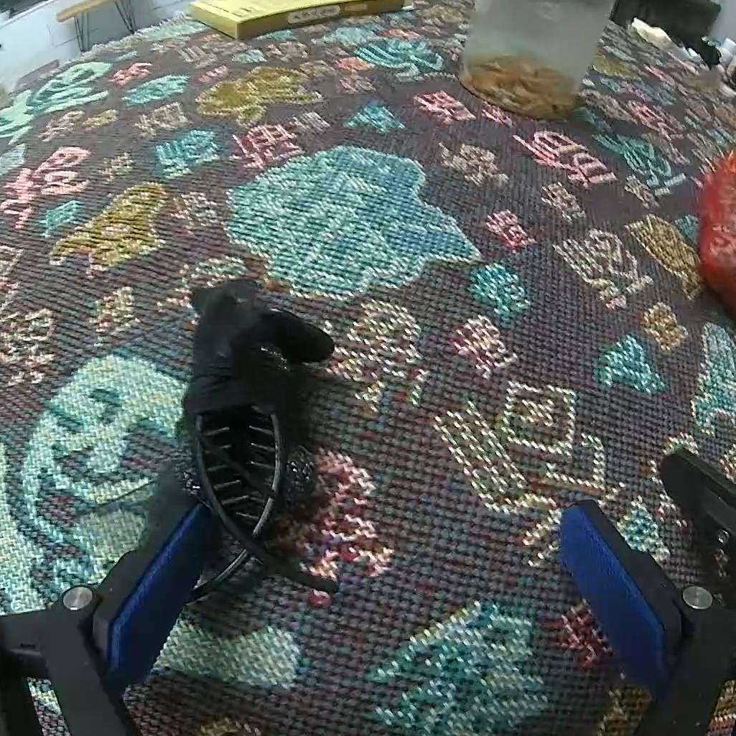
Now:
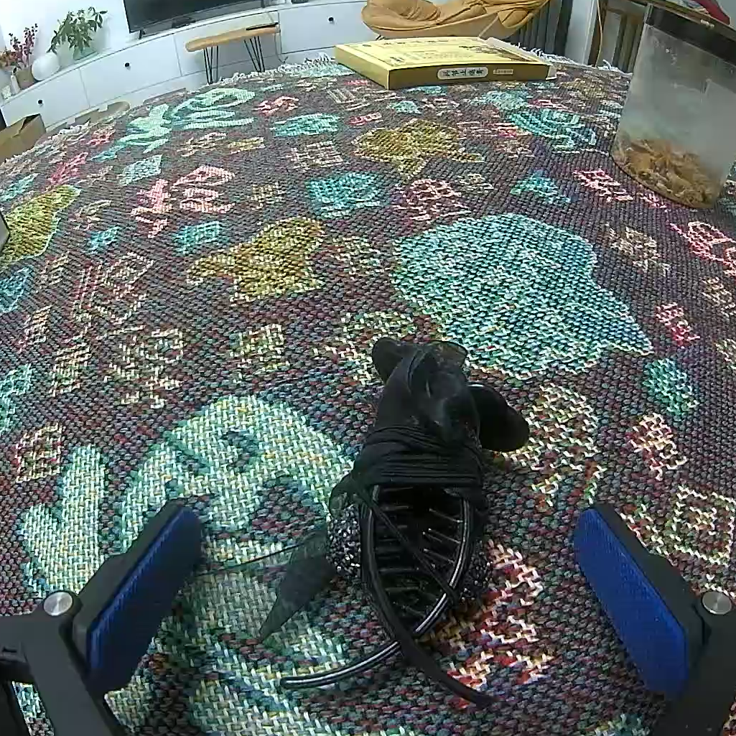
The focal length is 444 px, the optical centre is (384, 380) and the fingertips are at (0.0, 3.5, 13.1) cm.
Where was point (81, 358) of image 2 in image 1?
out of view
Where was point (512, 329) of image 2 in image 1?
[334, 255]
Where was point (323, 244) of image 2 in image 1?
[165, 205]
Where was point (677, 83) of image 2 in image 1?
[528, 2]
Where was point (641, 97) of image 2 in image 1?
[488, 18]
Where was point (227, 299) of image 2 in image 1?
[84, 272]
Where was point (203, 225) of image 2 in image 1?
[62, 206]
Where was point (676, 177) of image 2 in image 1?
[524, 92]
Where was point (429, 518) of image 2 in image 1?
[250, 434]
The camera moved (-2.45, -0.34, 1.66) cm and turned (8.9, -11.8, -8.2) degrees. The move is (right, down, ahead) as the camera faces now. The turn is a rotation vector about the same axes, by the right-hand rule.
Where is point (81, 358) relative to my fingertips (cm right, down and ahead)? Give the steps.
In image 1: out of view, so can't triangulate
Estimated depth: about 14.4 cm
Right of the camera: about -11.9 cm
Down from the camera: about -0.9 cm
From the fingertips = (right, down, depth) - fingertips = (-11.9, -0.9, 14.4) - (0.0, 3.5, 13.1) = (-11.9, -4.4, 1.3) cm
Would closing now pinch that exact spot? no
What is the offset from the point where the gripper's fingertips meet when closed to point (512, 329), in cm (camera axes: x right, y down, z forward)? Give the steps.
In image 1: (334, 255)
Lens distortion: too large to triangulate
Estimated depth: about 15.0 cm
Right of the camera: about 4.5 cm
Down from the camera: about -1.8 cm
From the fingertips = (right, down, depth) - fingertips = (4.5, -1.8, 15.0) - (0.0, 3.5, 13.1) = (4.5, -5.3, 1.9) cm
Would closing now pinch that exact spot? no
